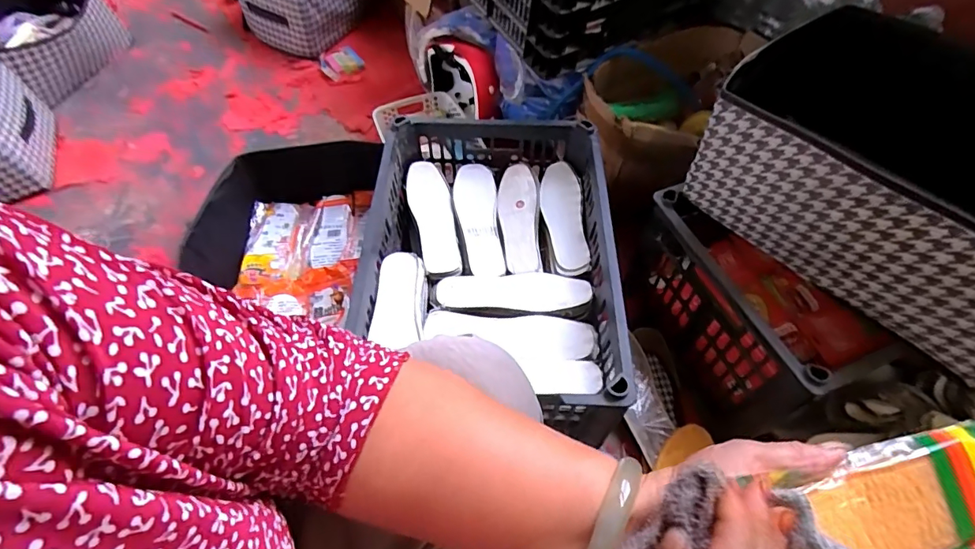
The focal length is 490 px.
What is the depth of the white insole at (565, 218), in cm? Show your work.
Opposite edges: (555, 162), (571, 276)
Actual size ≈ 18.8 cm
Apparent size = √((571 − 555)² + (276 − 162)²) = 115 px
Distance = focal length × actual size / apparent size = 490 × 18.8 / 115 = 80.1 cm
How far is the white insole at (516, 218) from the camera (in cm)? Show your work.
Opposite edges: (515, 164), (521, 273)
Actual size ≈ 18.0 cm
Apparent size = √((521 − 515)² + (273 − 164)²) = 109 px
Distance = focal length × actual size / apparent size = 490 × 18.0 / 109 = 80.9 cm
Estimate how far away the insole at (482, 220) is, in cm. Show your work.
Opposite edges: (471, 163), (485, 276)
Actual size ≈ 18.6 cm
Apparent size = √((485 − 471)² + (276 − 163)²) = 114 px
Distance = focal length × actual size / apparent size = 490 × 18.6 / 114 = 79.9 cm
